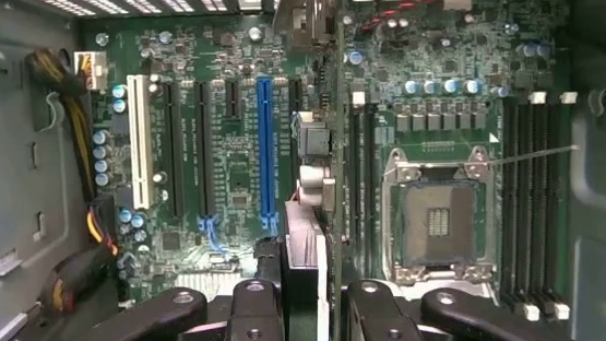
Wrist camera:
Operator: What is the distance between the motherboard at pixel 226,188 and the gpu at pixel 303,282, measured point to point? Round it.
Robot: About 18 centimeters.
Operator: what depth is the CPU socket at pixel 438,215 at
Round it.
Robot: About 29 centimeters.
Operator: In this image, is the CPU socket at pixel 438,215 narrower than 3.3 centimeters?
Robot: No.
